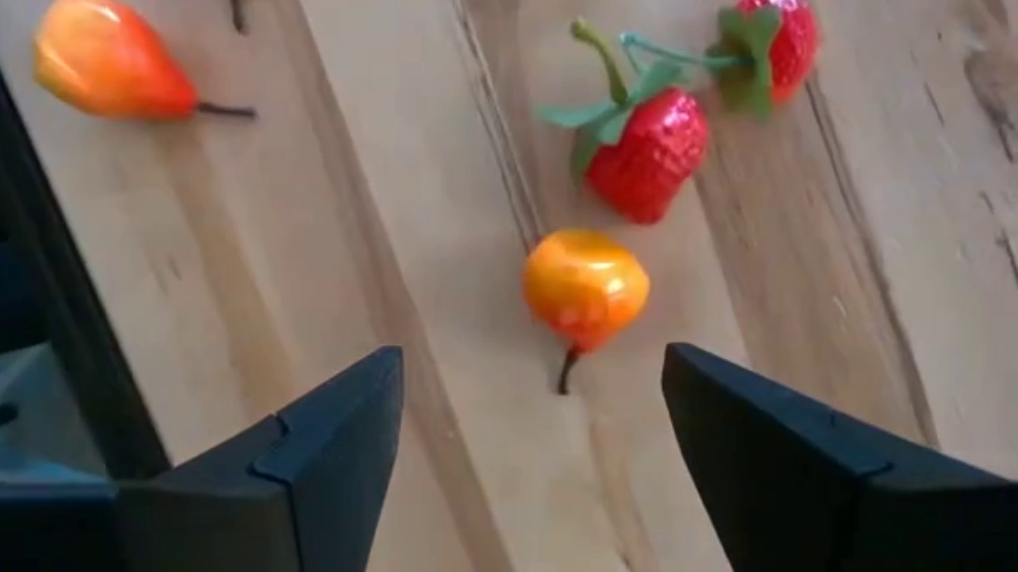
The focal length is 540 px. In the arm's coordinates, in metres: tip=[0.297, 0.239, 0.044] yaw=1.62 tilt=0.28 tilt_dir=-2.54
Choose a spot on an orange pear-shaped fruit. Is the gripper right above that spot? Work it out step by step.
Orange pear-shaped fruit: pixel (584, 279)
Going straight down, the gripper lands at: (550, 332)
Gap right in the picture ~ 0.008 m
Gap up in the picture ~ 0.014 m
Picture right, in the arm's axes = (cos(yaw), sin(yaw)) = (cos(1.62), sin(1.62)) = (-0.049, 0.999)
Picture up, in the arm's axes = (-sin(yaw), cos(yaw)) = (-0.999, -0.049)
Move = gap right * picture right + gap up * picture up = 0.008 * (-0.049, 0.999) + 0.014 * (-0.999, -0.049) = (-0.014, 0.007) m
Target = tip + move = (0.297, 0.239) + (-0.014, 0.007) = (0.283, 0.246) m
Distance to move = sqrt((-0.014)**2 + 0.007**2) = 0.016 m
Lined up (within 0.02 m)? 0.016 < 0.02, so yes
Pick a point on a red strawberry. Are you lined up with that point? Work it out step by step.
Red strawberry: pixel (643, 133)
Going straight down, the gripper lands at: (550, 332)
Gap right in the picture ~ 0.020 m
Gap up in the picture ~ 0.047 m
Picture right, in the arm's axes = (cos(yaw), sin(yaw)) = (cos(1.62), sin(1.62)) = (-0.049, 0.999)
Picture up, in the arm's axes = (-sin(yaw), cos(yaw)) = (-0.999, -0.049)
Move = gap right * picture right + gap up * picture up = 0.020 * (-0.049, 0.999) + 0.047 * (-0.999, -0.049) = (-0.048, 0.018) m
Target = tip + move = (0.297, 0.239) + (-0.048, 0.018) = (0.249, 0.257) m
Distance to move = sqrt((-0.048)**2 + 0.018**2) = 0.051 m
Lined up (within 0.02 m)? 0.051 >= 0.02, so no
